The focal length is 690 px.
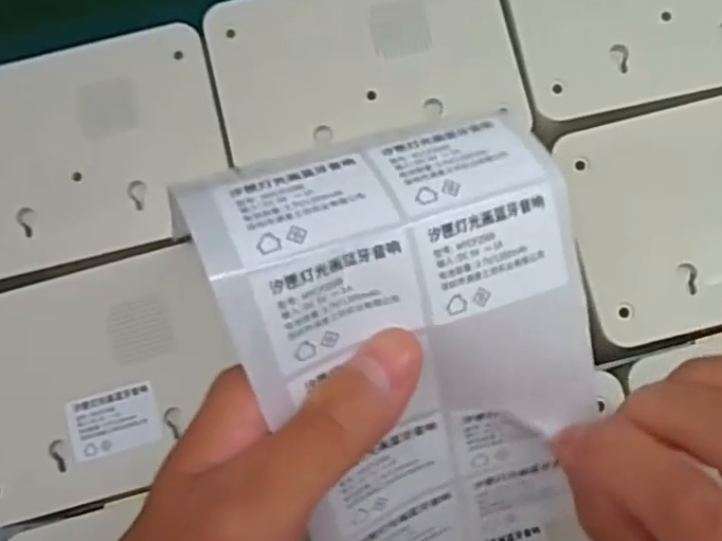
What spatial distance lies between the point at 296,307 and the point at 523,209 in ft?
0.216

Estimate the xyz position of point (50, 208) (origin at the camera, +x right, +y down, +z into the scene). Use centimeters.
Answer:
(-14.4, -2.8, 33.9)

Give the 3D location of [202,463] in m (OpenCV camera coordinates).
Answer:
(-0.040, 0.049, 0.173)

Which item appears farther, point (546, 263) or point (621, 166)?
point (621, 166)

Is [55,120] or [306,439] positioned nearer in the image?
[306,439]

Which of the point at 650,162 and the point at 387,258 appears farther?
the point at 650,162

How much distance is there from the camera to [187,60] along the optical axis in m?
0.350

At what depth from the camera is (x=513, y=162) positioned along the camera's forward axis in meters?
0.191

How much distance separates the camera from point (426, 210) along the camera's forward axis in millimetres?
181

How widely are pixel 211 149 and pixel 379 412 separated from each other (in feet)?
0.664

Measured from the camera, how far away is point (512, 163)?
191 mm

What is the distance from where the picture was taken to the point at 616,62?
333 mm

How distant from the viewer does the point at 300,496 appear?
16.6 cm

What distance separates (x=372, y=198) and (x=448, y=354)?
48 mm

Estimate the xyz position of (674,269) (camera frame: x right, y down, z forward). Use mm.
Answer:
(142, 0, 308)

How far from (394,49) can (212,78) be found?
0.087 meters

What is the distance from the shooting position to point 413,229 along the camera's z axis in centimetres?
17.9

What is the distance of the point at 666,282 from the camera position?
1.007 feet

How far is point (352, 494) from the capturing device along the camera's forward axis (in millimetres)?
201

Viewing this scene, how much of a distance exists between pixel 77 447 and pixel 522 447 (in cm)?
20.1

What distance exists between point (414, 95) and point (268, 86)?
0.227 feet

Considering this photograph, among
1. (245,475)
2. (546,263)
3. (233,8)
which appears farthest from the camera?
(233,8)

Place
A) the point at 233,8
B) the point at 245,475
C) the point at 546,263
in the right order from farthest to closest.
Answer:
the point at 233,8
the point at 546,263
the point at 245,475
